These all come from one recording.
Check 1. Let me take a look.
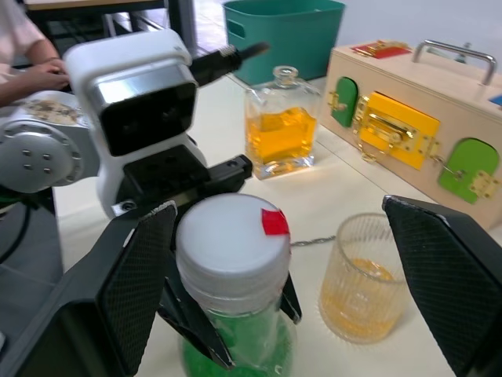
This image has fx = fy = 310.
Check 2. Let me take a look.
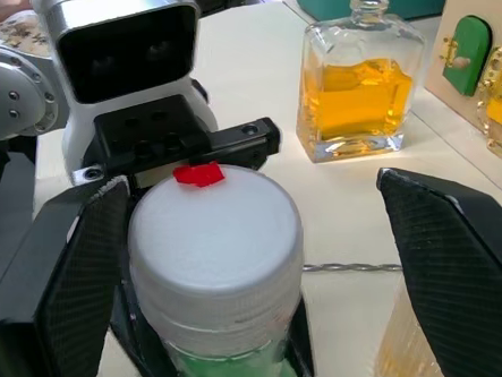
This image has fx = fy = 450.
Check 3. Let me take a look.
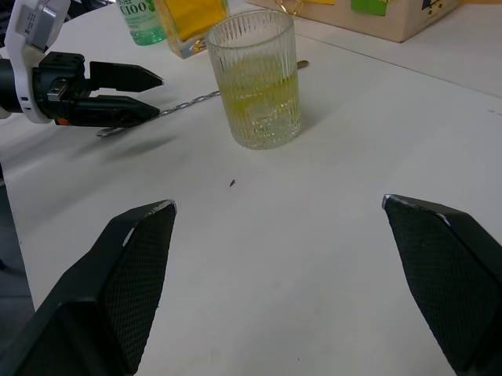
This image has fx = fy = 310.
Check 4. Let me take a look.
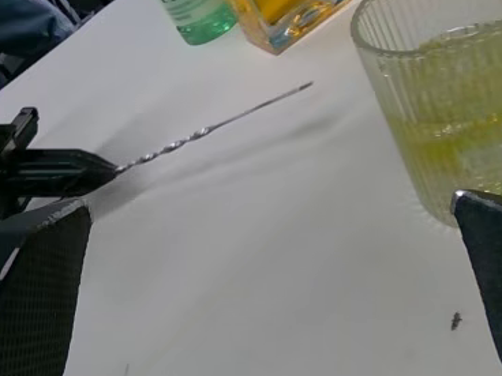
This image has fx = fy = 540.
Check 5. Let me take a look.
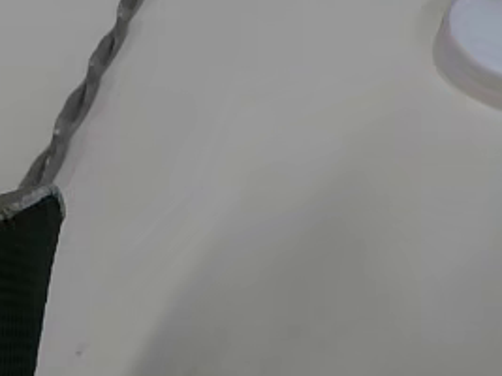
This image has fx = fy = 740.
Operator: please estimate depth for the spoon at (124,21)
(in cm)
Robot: 19.1 centimetres from the camera.
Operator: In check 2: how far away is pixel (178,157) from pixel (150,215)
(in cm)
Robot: My estimate is 4.1 centimetres.
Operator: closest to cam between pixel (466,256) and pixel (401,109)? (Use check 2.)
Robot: Pixel (466,256) is nearer the lens.
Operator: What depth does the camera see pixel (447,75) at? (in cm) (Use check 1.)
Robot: Estimated at 38.2 centimetres.
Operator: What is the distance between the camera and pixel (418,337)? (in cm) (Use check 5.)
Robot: Close to 13.8 centimetres.
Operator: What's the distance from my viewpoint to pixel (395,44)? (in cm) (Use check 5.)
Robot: Depth: 18.5 centimetres.
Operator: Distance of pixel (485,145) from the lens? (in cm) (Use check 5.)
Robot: Approximately 16.6 centimetres.
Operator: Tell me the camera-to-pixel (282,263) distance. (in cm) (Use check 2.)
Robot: It's 9.6 centimetres away.
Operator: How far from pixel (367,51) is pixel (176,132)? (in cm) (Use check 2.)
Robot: Around 26.7 centimetres, point to point.
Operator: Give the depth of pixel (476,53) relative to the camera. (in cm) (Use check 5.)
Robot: Around 17.2 centimetres.
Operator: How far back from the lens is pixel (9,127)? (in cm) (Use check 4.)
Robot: It's about 36.6 centimetres away.
